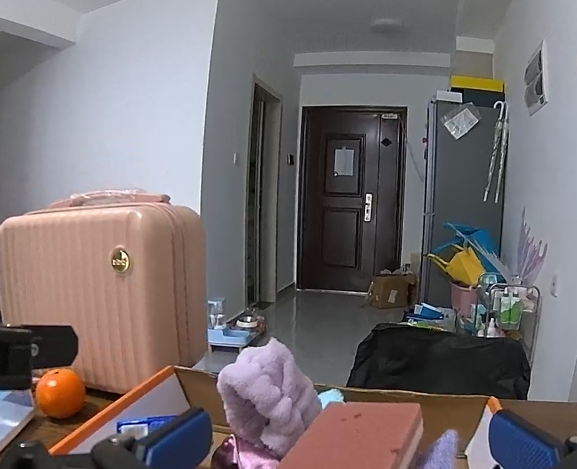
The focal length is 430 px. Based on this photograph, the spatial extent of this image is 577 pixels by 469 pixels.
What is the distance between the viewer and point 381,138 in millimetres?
4528

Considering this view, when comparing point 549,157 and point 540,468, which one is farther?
point 549,157

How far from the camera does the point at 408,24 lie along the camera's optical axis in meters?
3.391

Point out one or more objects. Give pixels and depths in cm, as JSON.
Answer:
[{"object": "pink hard case", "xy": [105, 294], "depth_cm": 46.0}, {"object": "pink layered sponge", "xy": [351, 463], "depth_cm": 21.1}, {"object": "fluffy lilac plush", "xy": [268, 397], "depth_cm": 27.8}]

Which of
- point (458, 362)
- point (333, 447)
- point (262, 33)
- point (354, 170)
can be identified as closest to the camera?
point (333, 447)

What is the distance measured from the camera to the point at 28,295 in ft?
1.629

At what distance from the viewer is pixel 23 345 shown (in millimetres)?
133

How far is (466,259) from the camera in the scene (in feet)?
7.838

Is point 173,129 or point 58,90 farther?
point 58,90

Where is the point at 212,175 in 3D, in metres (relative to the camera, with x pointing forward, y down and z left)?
(2.908, -0.414, 0.524)

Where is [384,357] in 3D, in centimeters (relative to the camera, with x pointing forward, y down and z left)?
(113.5, 34.2, -26.5)

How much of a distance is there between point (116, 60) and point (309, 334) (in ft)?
8.626

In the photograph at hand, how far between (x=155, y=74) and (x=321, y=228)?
8.580ft

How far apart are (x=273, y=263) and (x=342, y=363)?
1.497 meters

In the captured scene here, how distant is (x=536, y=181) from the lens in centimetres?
188.7

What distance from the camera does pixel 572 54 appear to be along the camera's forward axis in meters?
1.324

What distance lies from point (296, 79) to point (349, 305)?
2557 millimetres

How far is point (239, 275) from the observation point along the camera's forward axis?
11.387 feet
